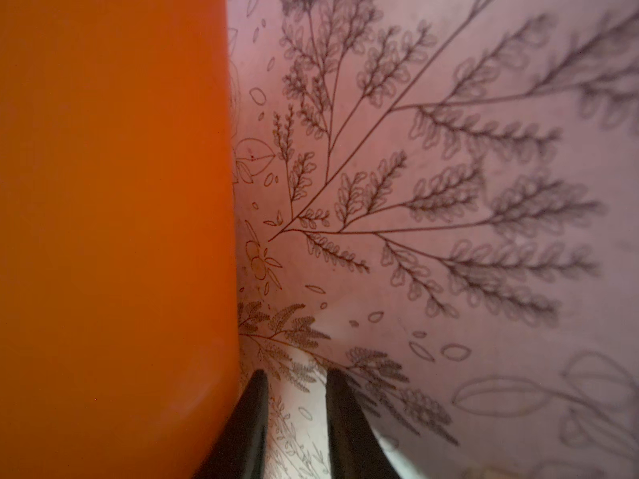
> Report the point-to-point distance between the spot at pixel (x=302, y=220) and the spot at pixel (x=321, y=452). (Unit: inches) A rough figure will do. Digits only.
4
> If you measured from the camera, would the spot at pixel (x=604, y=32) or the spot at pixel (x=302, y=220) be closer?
spot at pixel (x=604, y=32)
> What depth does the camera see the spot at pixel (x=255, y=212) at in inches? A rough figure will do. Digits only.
4
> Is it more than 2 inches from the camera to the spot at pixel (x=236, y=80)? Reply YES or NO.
YES
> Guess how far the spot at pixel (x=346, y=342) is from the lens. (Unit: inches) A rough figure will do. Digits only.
4
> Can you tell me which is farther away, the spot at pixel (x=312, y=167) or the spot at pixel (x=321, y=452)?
spot at pixel (x=321, y=452)
